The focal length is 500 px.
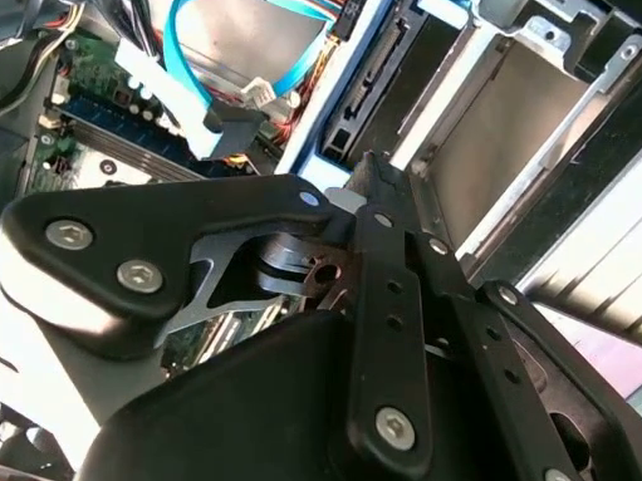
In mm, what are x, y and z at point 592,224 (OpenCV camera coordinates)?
(211, -13, 375)

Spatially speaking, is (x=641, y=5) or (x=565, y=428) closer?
(x=565, y=428)

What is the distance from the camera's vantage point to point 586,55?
15.3cm

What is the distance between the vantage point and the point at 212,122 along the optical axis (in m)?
0.120

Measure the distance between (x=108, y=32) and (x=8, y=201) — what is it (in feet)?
0.514

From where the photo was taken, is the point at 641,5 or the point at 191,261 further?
the point at 641,5

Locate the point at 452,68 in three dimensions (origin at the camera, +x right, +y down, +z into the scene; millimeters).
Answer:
(47, -62, 173)

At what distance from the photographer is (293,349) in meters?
0.079

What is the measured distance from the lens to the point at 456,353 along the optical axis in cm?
9.2

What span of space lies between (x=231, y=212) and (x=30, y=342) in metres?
0.040

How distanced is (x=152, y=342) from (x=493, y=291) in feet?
0.257

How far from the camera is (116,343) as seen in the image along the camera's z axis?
0.071 m

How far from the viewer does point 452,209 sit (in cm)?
27.9

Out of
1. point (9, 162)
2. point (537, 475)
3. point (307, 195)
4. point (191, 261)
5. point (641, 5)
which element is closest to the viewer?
point (537, 475)

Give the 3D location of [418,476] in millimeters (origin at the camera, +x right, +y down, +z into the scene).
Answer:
(12, 29, 61)

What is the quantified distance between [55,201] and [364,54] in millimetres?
130

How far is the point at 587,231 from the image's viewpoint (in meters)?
0.379

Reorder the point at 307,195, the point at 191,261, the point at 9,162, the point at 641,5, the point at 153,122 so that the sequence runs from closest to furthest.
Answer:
the point at 191,261 → the point at 307,195 → the point at 641,5 → the point at 153,122 → the point at 9,162

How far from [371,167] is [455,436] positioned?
3.47 inches

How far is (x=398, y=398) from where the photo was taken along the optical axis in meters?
0.069

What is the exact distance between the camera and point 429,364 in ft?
0.296

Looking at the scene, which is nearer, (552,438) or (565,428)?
(552,438)

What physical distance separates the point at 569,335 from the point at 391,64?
346 millimetres
